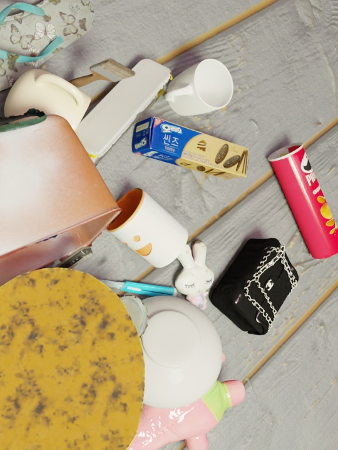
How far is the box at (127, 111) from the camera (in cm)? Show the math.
Edges: (160, 64), (83, 147)
True size ≈ 17.8 cm
Size in pixels = √((160 − 83)² + (147 − 64)²) = 113 px
Focal length ≈ 570 px
Depth = focal length × true size ÷ size in pixels = 570 × 17.8 ÷ 113 = 89.8 cm
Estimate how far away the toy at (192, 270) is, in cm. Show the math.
Edges: (201, 241), (191, 303)
True size ≈ 10.6 cm
Size in pixels = √((201 − 191)² + (303 − 241)²) = 63 px
Depth = focal length × true size ÷ size in pixels = 570 × 10.6 ÷ 63 = 95.9 cm
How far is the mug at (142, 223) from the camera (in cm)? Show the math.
Edges: (117, 201), (179, 255)
True size ≈ 12.9 cm
Size in pixels = √((179 − 117)² + (255 − 201)²) = 82 px
Depth = focal length × true size ÷ size in pixels = 570 × 12.9 ÷ 82 = 89.7 cm
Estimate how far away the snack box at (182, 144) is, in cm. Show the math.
Edges: (133, 132), (247, 164)
True size ≈ 20.0 cm
Size in pixels = √((247 − 133)² + (164 − 132)²) = 118 px
Depth = focal length × true size ÷ size in pixels = 570 × 20.0 ÷ 118 = 96.6 cm
